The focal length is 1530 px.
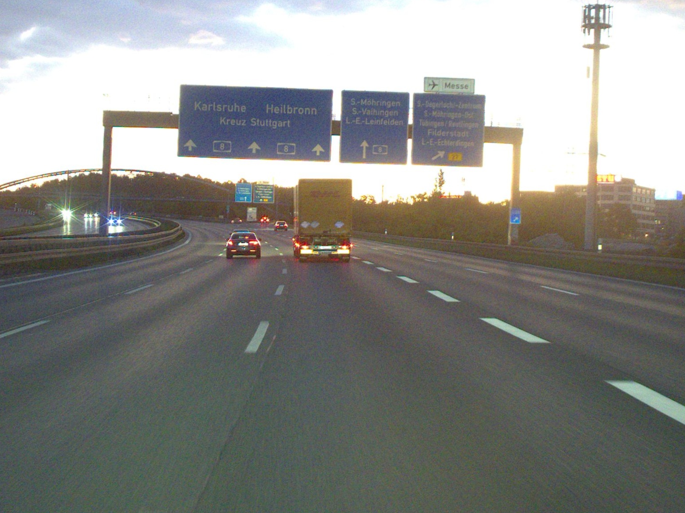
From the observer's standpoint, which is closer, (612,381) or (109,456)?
(109,456)

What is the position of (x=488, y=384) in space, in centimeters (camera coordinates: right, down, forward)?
(148, 129, 1552)

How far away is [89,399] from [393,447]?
3919 mm

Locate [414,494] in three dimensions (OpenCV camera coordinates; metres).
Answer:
(0.42, 1.38, 8.91)

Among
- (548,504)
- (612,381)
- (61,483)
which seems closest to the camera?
(548,504)

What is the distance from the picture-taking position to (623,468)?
397 inches

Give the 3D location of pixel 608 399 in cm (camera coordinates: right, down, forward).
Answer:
(244, 130, 1416)

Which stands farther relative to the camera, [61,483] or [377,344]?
[377,344]

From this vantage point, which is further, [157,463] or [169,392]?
[169,392]

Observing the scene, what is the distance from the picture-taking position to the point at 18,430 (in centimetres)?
1184

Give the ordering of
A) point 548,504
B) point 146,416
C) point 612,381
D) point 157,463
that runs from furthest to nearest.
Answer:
point 612,381 > point 146,416 > point 157,463 > point 548,504

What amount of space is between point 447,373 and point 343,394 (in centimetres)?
252

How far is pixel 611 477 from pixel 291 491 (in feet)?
6.91

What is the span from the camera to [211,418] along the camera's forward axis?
1263 cm

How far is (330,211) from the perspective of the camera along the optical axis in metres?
71.4

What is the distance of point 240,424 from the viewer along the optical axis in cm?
1212

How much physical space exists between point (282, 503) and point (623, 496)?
6.57ft

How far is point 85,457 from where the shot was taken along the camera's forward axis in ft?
33.9

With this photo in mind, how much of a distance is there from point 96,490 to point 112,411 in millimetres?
3878

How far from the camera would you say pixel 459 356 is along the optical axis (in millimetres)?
18806

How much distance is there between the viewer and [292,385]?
49.5ft

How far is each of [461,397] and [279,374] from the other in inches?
108

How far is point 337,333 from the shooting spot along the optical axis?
23.0 m
